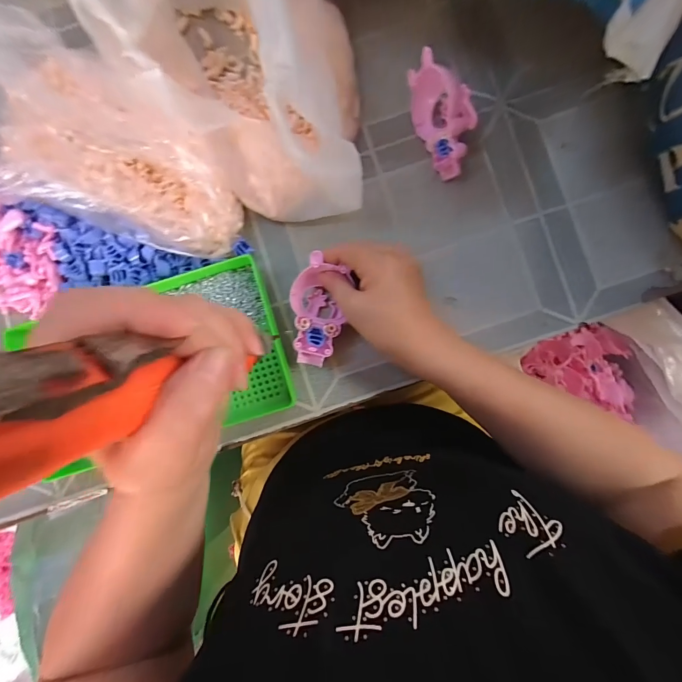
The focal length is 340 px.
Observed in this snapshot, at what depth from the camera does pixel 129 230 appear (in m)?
0.315

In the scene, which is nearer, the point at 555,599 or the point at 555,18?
the point at 555,599

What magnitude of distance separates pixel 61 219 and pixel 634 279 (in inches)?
22.37

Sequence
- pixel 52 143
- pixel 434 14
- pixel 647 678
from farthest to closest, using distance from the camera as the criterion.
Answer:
pixel 434 14
pixel 52 143
pixel 647 678

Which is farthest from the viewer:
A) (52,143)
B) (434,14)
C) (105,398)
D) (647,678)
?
(434,14)

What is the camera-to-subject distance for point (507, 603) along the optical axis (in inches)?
6.26

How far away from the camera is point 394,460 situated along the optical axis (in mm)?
304

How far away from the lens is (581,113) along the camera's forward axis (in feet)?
1.076

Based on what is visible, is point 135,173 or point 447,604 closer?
point 447,604

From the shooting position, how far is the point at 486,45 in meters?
0.348

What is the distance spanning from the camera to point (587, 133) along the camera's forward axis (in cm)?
32.8

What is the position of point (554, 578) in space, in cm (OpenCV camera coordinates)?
(10.4, 11.5, 16.4)

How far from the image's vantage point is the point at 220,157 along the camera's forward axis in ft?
1.061

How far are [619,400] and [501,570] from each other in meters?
0.676

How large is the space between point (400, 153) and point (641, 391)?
73.9 cm

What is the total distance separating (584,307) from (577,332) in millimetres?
422

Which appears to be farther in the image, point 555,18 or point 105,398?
point 555,18

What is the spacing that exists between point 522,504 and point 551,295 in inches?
8.79

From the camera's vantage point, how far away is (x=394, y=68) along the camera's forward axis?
1.147 ft

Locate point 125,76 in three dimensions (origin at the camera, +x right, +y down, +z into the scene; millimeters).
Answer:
(-182, -224, 286)

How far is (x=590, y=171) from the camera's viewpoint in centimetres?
33.0

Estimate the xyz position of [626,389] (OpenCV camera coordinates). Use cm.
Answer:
(62.0, 10.6, 73.2)

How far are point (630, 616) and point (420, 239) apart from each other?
0.304 meters
